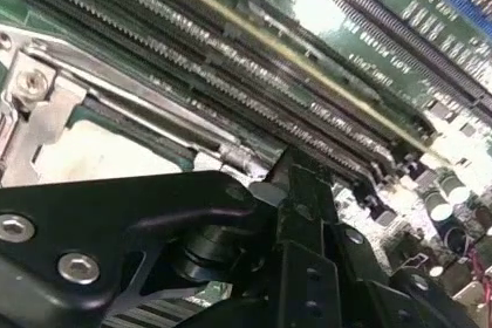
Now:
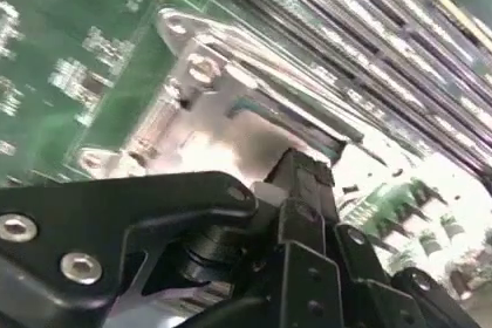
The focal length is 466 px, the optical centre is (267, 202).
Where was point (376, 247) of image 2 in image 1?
hidden
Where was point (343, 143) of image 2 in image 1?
[195, 152]
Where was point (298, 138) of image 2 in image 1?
[146, 148]
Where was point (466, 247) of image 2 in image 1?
hidden
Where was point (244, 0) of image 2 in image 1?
[60, 13]
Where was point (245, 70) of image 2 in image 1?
[76, 81]
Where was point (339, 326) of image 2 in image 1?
on the gripper
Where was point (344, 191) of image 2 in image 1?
hidden
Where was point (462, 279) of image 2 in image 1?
hidden
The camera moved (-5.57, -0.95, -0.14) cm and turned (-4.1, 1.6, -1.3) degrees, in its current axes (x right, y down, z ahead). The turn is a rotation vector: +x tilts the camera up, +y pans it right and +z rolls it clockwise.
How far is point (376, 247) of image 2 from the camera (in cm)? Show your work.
Match in image 1: hidden, so can't triangulate
Estimated depth ≈ 19.7 cm
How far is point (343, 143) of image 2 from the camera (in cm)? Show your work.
Match in image 1: (195, 152)
Lens distortion: small
Without the rotation = (195, 152) rotated by (4.1, -1.6, 1.3) degrees = (182, 116)
Shift in x = 182 − 343 = -161 px
Pixels from centre = 182 − 267 = -85 px
Depth = (focal length × move right − pixels from centre × move ahead) ÷ shift = (466 × (-5.57) − (-85) × (-0.14)) ÷ (-161) = (-2595.62 − 11.9) ÷ (-161) = -2607.52 ÷ (-161) = 16.2 cm
